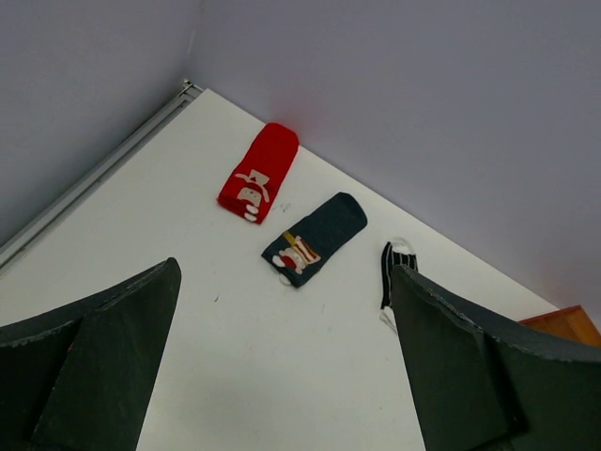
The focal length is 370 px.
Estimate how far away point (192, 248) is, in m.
0.529
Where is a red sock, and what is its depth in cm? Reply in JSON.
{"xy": [249, 192], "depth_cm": 61.4}
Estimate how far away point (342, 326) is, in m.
0.564
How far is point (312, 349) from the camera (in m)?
0.523
